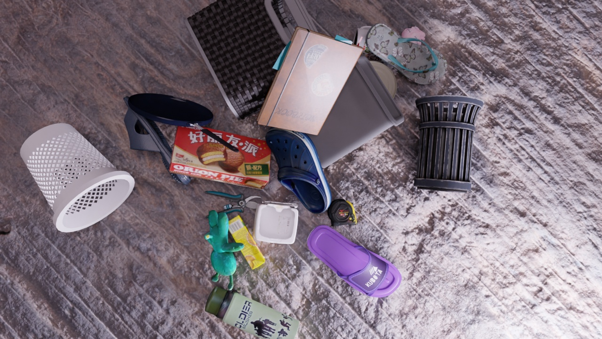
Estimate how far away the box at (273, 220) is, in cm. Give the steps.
Endpoints: (254, 222), (297, 222)
Real size ≈ 10.7 cm
Size in the image = 297 - 254 = 43 px
Focal length ≈ 430 px
Depth = focal length · real size / size in the image = 430 · 10.7 / 43 = 107.0 cm
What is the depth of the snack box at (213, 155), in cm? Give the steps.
Endpoints: (173, 147), (270, 165)
Real size ≈ 24.1 cm
Size in the image = √((270 - 173)² + (165 - 147)²) = 99 px
Depth = focal length · real size / size in the image = 430 · 24.1 / 99 = 104.7 cm
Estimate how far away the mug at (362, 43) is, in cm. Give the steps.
Endpoints: (367, 25), (382, 62)
Real size ≈ 10.6 cm
Size in the image = √((382 - 367)² + (62 - 25)²) = 40 px
Depth = focal length · real size / size in the image = 430 · 10.6 / 40 = 114.0 cm
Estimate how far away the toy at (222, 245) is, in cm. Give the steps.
Endpoints: (226, 213), (213, 281)
Real size ≈ 17.0 cm
Size in the image = √((226 - 213)² + (281 - 213)²) = 69 px
Depth = focal length · real size / size in the image = 430 · 17.0 / 69 = 105.9 cm
